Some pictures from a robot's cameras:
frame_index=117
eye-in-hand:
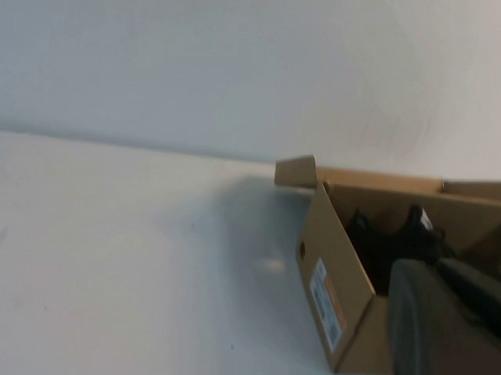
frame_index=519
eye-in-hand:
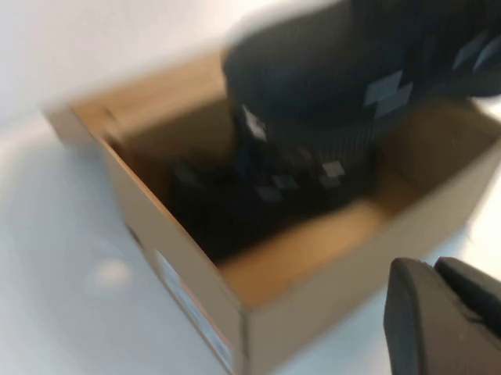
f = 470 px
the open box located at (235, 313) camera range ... 30.9 centimeters
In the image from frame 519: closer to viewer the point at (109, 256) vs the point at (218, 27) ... The point at (109, 256)
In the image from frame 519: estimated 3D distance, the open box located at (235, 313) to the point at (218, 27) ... 56.0 centimeters
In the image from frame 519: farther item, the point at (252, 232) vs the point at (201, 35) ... The point at (201, 35)
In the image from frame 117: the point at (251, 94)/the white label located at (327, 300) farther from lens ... The point at (251, 94)
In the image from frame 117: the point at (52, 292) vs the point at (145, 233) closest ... The point at (52, 292)
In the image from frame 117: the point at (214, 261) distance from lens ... 63.1 centimeters
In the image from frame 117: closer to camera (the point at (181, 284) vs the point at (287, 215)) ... The point at (181, 284)
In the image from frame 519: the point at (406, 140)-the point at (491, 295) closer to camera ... The point at (491, 295)
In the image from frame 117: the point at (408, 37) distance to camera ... 74.7 centimeters
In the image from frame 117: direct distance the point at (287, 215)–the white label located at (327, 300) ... 24.6 centimeters
